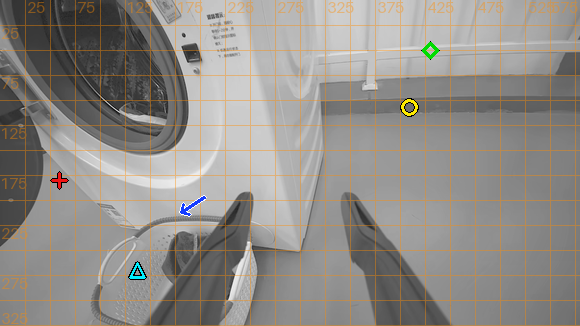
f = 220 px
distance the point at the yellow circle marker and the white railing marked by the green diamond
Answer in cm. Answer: 29.3 cm.
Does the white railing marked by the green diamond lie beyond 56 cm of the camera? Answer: Yes.
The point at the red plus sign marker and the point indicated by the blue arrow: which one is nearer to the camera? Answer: The point indicated by the blue arrow.
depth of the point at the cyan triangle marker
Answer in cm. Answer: 52.3 cm.
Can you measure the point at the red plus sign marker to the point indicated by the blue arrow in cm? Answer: 105.3 cm.
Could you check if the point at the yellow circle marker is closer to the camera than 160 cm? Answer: Yes.
